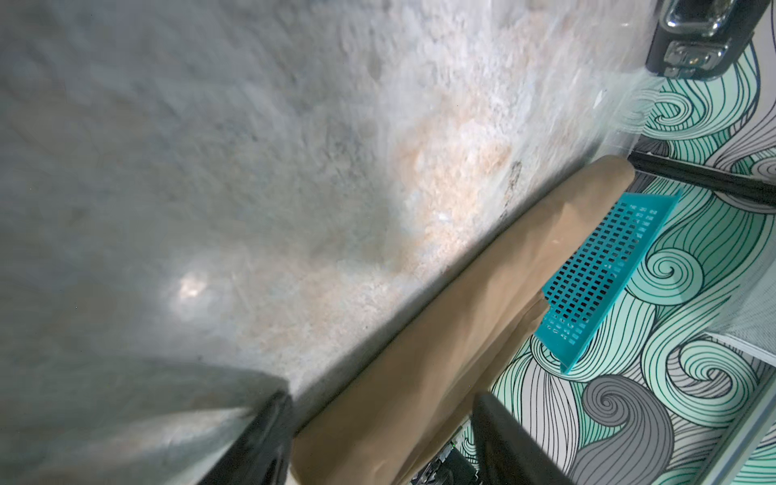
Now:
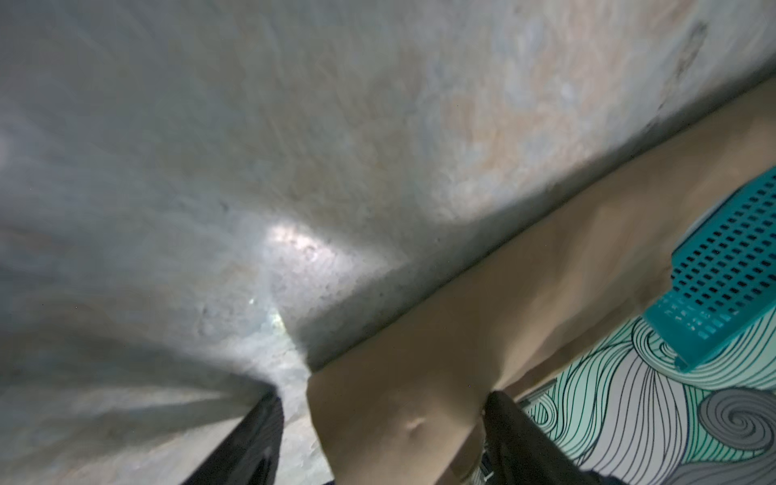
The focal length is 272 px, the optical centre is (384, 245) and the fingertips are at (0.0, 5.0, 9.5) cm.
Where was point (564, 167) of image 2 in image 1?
[451, 255]
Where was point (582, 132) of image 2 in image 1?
[458, 233]
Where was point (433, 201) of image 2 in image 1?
[360, 304]
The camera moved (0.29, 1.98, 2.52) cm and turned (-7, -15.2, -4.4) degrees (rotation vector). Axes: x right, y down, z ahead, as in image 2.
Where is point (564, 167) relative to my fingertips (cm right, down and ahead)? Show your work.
In image 1: (451, 255)
Lens distortion: small, but non-square pixels can throw off triangulation
Estimated depth ≈ 10.2 cm
Right of the camera ≈ 6.8 cm
Down from the camera ≈ -2.7 cm
Offset = (right, down, depth) - fingertips = (6.8, -2.7, 10.2) - (0.0, 5.0, 9.5) = (6.8, -7.7, 0.7) cm
Between the fingers? no
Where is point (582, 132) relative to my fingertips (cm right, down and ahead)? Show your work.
In image 1: (458, 233)
Lens distortion: small
Corrected for the turn = (458, 233) rotated by (7, 15.2, 4.4) degrees = (548, 205)
Parallax in y = 205 - 132 = 73 px
Pixels from centre = 205 - 245 = -40 px
Depth = (focal length × move down - pixels from centre × move ahead) / parallax = (272 × 1.98 - (-40) × 2.52) / 73 = (538.56 - (-100.8)) / 73 = 639.36 / 73 = 8.8 cm
Right of the camera ≈ 6.4 cm
Down from the camera ≈ -3.4 cm
Offset = (right, down, depth) - fingertips = (6.4, -3.4, 8.8) - (0.0, 5.0, 9.5) = (6.4, -8.4, -0.7) cm
Between the fingers? no
